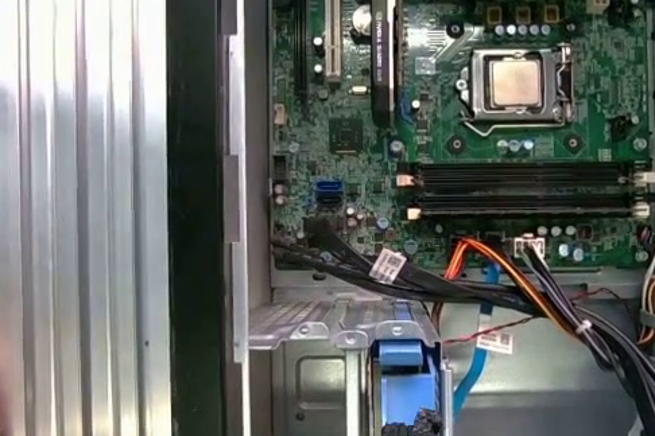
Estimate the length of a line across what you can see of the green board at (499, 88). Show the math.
Actual size ~ 24.1 cm
Edge pixels: (274, 88), (648, 88)
Size in the image = 648 - 274 = 374 px
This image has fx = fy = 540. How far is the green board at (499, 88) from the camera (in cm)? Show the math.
Depth = focal length * actual size / size in the image = 540 * 24.1 / 374 = 34.8 cm
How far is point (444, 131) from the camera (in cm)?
34.3
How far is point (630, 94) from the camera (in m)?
0.342
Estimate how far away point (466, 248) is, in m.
0.315
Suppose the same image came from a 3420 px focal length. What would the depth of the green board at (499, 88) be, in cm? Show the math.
Depth = focal length * actual size / size in the image = 3420 * 24.1 / 374 = 220.4 cm
